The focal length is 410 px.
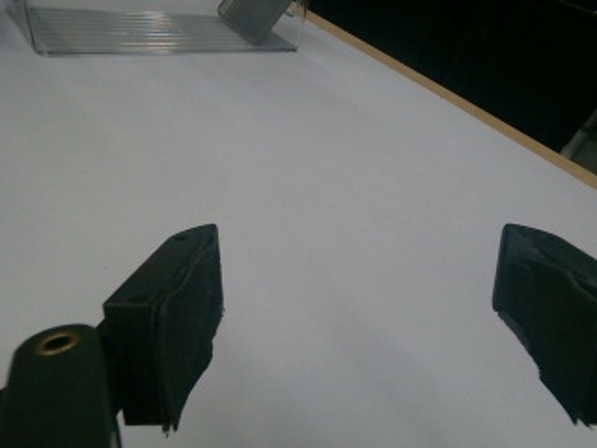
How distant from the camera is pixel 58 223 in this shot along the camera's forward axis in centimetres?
19.8

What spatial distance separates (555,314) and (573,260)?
11mm

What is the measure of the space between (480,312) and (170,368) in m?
0.187

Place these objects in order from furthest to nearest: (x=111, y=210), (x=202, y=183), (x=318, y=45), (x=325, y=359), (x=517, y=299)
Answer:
(x=318, y=45) → (x=202, y=183) → (x=111, y=210) → (x=325, y=359) → (x=517, y=299)

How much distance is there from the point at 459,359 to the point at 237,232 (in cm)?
12.8

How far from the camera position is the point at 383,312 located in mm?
199

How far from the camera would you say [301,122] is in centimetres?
32.8

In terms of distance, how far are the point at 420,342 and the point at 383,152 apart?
175 mm

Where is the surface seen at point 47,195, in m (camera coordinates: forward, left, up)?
(0.210, 0.126, 0.015)

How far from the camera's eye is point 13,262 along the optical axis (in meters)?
0.177

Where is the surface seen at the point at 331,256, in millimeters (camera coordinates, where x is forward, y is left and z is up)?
(220, -18, -18)

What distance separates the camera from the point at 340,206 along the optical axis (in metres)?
0.256

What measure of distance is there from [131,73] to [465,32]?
1397 mm

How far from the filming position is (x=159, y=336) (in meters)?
0.066

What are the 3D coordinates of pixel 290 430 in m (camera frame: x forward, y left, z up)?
(0.148, 0.003, -0.075)

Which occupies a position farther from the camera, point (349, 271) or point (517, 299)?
point (349, 271)

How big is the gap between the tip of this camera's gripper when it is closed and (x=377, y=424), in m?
0.085

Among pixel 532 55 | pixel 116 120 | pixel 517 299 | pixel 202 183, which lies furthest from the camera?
pixel 532 55

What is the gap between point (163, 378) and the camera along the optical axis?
67 mm

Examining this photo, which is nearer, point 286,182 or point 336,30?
point 286,182

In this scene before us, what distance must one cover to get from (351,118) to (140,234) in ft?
0.721

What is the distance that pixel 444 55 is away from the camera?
145.8 cm

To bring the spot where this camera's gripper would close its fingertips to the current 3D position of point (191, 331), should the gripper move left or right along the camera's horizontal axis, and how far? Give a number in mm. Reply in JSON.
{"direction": "left", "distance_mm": 36}

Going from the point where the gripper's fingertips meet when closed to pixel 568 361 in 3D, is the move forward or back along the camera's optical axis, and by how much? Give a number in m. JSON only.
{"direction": "back", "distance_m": 0.040}

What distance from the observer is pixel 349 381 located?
6.58 inches

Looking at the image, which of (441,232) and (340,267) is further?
(441,232)

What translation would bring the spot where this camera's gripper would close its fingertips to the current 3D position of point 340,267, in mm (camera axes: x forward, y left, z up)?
(103, -7, -17)
